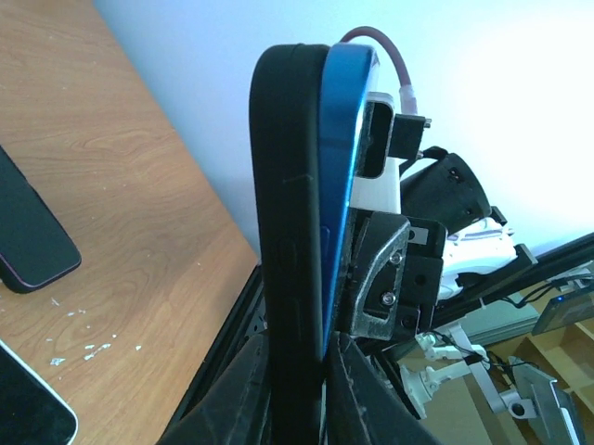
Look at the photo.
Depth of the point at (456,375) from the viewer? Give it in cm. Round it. About 133 centimetres.
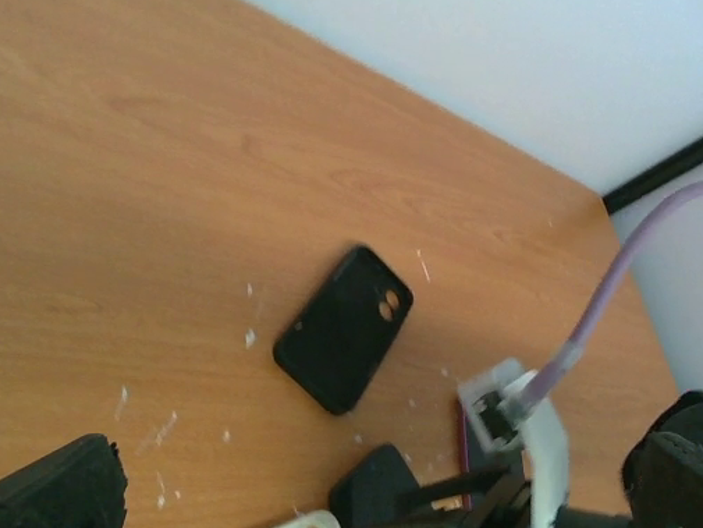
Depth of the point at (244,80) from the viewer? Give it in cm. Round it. About 51 centimetres.
